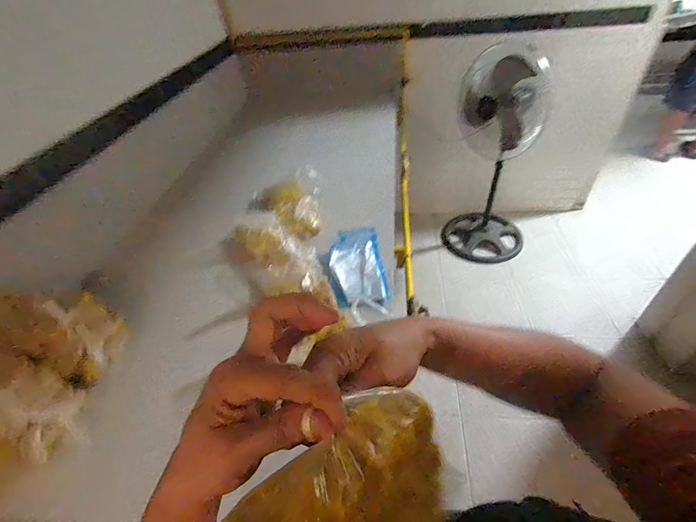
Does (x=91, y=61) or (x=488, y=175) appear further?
(x=488, y=175)

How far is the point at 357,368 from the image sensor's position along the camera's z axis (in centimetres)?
22.6

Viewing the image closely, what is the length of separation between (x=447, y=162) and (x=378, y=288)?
1.514m

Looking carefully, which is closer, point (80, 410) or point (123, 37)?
point (80, 410)

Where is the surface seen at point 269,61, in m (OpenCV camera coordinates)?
(-0.327, -0.844, 1.490)

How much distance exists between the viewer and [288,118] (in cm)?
149.2

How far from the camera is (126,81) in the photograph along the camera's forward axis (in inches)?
42.52

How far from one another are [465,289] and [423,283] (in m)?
0.263

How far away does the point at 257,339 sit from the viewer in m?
0.218

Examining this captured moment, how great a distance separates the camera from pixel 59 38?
0.931 metres

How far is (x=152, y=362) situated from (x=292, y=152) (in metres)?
0.979

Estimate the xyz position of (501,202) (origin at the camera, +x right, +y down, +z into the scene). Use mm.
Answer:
(862, -324, 1904)

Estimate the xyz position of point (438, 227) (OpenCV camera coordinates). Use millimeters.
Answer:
(577, -212, 2166)

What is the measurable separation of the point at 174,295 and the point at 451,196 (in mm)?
1721

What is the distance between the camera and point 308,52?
149.2 centimetres

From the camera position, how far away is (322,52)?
4.948 feet

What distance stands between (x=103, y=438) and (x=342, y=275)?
587mm

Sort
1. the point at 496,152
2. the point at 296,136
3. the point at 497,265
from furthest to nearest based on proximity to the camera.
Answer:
the point at 497,265 > the point at 496,152 > the point at 296,136

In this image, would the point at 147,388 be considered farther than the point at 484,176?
No

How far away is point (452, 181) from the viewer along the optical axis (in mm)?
2107

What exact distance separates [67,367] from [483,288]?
195.1cm

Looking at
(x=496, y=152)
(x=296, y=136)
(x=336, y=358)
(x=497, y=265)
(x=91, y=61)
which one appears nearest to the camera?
(x=336, y=358)

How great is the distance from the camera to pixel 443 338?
0.277 metres
